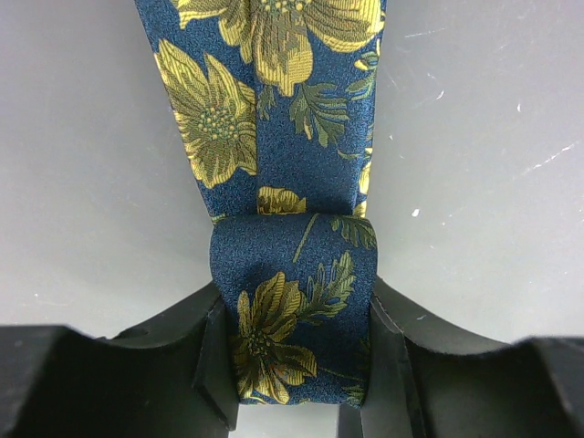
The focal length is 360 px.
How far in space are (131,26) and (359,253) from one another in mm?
84

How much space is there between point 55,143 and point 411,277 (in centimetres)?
14.5

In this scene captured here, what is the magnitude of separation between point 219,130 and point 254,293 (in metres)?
0.045

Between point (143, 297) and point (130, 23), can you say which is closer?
point (130, 23)

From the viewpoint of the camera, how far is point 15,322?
174 mm

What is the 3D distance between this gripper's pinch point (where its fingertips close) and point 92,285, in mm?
92

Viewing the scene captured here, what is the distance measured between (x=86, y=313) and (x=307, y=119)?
149 mm

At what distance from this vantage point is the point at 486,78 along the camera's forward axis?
10.3 centimetres

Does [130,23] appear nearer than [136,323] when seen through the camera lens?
Yes

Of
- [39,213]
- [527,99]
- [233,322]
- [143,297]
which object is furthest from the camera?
[143,297]

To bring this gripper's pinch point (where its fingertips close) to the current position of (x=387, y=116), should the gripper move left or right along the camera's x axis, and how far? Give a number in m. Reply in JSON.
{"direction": "right", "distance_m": 0.027}

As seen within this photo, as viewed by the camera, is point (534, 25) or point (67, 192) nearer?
point (534, 25)

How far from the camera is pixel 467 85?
104mm

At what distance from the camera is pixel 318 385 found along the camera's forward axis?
0.100 meters

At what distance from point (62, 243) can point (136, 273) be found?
30mm

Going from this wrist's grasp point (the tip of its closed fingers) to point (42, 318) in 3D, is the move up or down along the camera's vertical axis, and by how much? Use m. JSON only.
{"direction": "down", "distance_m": 0.029}

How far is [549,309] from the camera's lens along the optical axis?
6.98 inches

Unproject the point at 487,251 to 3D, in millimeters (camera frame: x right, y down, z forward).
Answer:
(81, 13, 149)

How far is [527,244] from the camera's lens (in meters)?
0.147

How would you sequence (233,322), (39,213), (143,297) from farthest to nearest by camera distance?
(143,297) > (39,213) > (233,322)

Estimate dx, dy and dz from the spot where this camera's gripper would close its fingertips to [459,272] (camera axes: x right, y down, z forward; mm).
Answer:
(71, 4, 8)

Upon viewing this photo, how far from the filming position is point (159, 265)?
15.0 centimetres

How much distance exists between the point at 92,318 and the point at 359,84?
0.166 m

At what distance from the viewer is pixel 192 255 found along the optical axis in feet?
0.480

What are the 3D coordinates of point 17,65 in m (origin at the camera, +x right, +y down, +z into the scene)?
(-0.077, -0.043, 0.098)

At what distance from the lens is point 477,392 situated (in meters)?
0.030

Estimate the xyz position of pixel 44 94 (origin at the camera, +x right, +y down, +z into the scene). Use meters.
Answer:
(-0.074, -0.037, 0.103)
